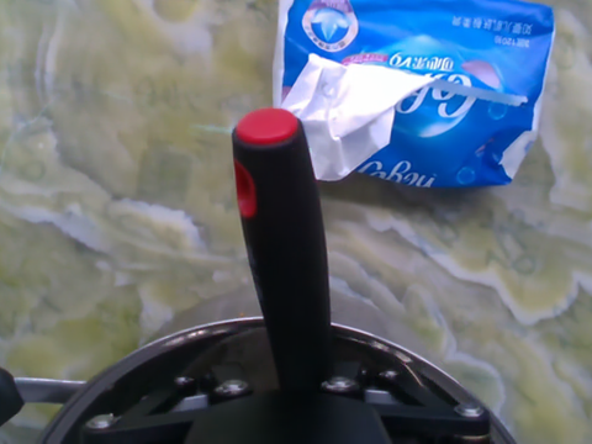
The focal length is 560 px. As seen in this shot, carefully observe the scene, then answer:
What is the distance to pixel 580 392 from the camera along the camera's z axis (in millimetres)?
362

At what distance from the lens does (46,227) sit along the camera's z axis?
352 mm

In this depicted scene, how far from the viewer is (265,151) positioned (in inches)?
5.55

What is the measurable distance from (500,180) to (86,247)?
25.4 cm

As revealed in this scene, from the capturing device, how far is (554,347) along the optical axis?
358 millimetres

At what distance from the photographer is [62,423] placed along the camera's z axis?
213mm

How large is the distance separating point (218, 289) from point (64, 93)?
0.15 m

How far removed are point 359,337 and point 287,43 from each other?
164mm

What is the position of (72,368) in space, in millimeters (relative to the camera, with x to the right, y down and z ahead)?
(-146, 95, 366)

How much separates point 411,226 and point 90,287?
20.7 centimetres

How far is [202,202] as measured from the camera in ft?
1.15

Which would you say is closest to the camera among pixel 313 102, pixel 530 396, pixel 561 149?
pixel 313 102

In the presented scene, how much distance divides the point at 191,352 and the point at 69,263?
0.18m

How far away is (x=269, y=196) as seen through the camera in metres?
0.14

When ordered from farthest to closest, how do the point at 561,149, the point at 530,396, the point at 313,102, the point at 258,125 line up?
the point at 530,396
the point at 561,149
the point at 313,102
the point at 258,125

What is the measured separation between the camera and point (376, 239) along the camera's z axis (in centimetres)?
35.0

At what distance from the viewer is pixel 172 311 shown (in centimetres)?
35.9

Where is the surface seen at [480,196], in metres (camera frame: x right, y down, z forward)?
(0.114, -0.016, 0.345)

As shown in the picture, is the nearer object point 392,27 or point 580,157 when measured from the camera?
point 392,27

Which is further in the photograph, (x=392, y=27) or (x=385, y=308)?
(x=385, y=308)

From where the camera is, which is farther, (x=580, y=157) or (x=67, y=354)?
(x=67, y=354)

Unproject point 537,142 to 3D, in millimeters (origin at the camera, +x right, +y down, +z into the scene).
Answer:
(146, -48, 339)

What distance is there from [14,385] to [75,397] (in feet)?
0.16
